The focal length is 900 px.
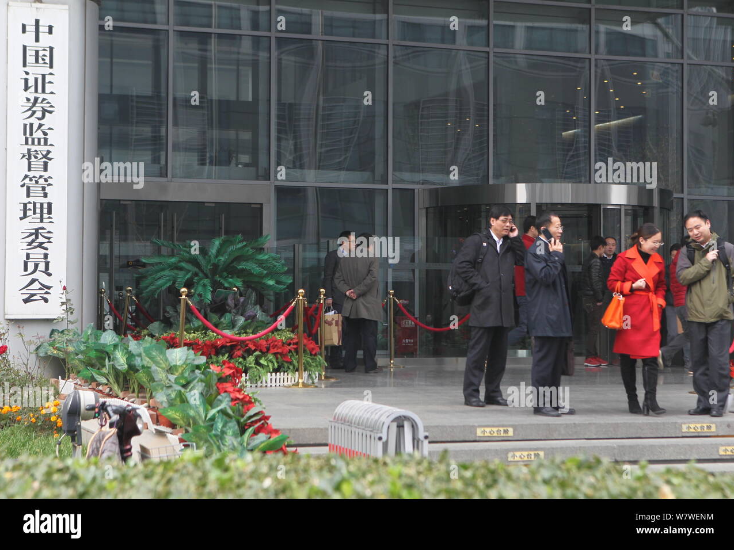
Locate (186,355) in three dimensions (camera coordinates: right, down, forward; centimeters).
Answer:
(-157, 70, 783)

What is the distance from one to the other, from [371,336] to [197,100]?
5.38 m

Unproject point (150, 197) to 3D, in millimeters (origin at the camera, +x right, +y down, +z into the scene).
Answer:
(-3513, -1257, 14599)

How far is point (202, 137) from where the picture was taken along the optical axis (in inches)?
597

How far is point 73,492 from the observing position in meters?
3.59

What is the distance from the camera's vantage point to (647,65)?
17023 millimetres

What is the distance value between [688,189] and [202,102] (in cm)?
899

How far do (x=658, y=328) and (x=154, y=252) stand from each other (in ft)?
28.6

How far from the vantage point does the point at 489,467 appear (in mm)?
4112

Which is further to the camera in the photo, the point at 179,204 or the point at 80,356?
the point at 179,204

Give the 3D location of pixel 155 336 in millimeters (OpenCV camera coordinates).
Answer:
(-2827, 826, 12005)

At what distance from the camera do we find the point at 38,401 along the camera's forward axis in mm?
9576

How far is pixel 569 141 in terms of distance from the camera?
1656 centimetres

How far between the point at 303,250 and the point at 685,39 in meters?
8.54

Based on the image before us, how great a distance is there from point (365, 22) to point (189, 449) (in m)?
12.5

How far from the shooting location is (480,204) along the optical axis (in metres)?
14.1

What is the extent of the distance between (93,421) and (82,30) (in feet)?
19.7

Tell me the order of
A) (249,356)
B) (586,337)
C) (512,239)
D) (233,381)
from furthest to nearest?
(586,337) → (249,356) → (512,239) → (233,381)

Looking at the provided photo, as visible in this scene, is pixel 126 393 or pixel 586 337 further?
pixel 586 337

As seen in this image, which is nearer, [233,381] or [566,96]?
[233,381]

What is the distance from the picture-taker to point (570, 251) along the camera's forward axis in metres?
14.1

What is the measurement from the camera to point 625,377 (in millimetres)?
8738

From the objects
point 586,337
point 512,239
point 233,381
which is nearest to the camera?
point 233,381
